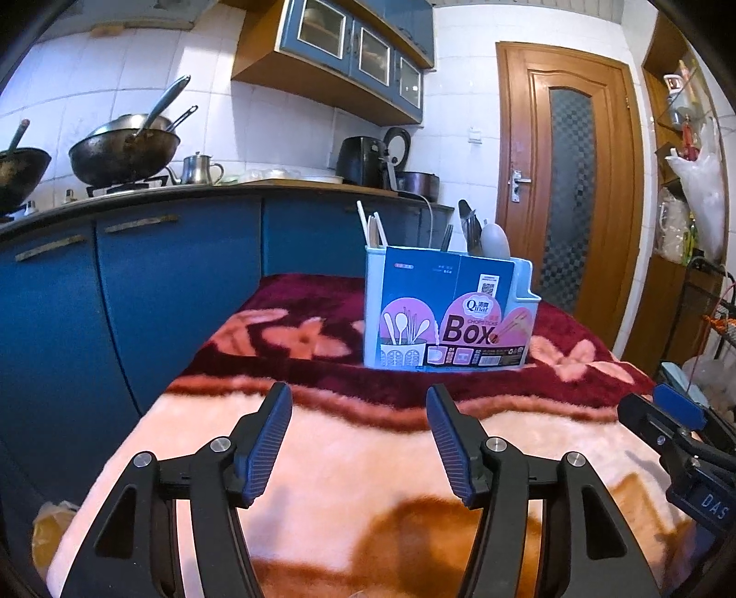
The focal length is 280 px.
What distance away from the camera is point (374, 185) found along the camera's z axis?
1206mm

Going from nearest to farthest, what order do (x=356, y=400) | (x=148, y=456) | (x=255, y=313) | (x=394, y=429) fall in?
(x=148, y=456)
(x=394, y=429)
(x=356, y=400)
(x=255, y=313)

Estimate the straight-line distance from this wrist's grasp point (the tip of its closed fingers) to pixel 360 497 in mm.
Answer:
71

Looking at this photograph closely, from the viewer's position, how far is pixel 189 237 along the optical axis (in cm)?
47.3

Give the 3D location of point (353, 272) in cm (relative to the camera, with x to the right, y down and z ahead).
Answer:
(-2.8, -14.5, 95.7)

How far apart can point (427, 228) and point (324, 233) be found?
0.742m

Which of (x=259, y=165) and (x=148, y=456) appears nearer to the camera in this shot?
(x=148, y=456)

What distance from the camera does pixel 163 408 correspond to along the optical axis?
0.184 m

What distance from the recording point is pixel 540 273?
4.336 feet

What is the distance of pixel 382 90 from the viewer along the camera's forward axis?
1060 millimetres

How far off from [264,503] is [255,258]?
0.583 meters

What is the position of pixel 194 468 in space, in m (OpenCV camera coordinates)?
(-0.046, 0.043, 0.060)

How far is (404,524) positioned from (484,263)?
0.212 meters

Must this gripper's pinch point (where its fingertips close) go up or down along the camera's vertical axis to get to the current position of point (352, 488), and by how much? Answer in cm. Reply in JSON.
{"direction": "down", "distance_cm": 6.7}

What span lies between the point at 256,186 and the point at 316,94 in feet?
3.038

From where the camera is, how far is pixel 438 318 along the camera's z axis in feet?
0.827

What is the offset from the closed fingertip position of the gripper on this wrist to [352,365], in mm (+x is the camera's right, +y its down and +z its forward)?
(-9, 15, 142)

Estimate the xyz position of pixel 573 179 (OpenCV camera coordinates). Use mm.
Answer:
(1113, -712, 1052)

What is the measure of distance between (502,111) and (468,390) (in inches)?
64.96

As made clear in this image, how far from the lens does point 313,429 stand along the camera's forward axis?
0.619ft

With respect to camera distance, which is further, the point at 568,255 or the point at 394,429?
the point at 568,255

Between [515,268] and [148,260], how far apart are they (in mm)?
572

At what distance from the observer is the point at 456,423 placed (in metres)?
0.088

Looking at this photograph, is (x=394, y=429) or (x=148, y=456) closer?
(x=148, y=456)

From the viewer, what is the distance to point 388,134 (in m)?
1.348

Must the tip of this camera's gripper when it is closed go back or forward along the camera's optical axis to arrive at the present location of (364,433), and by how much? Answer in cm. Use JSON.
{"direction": "forward", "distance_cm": 5.9}

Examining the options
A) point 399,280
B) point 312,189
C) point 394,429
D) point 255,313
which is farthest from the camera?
point 312,189
